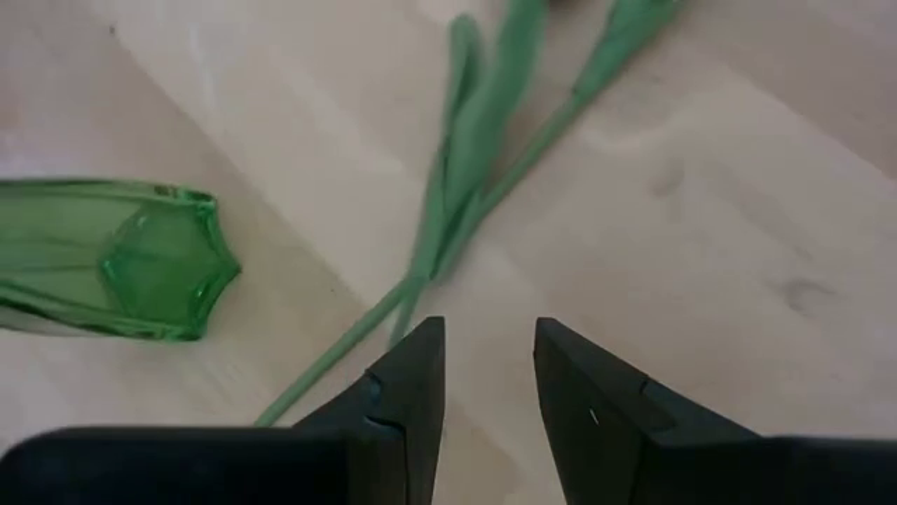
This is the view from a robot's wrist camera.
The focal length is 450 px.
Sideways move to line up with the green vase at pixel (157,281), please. 11.1 cm left.
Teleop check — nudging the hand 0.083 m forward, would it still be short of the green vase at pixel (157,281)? No.
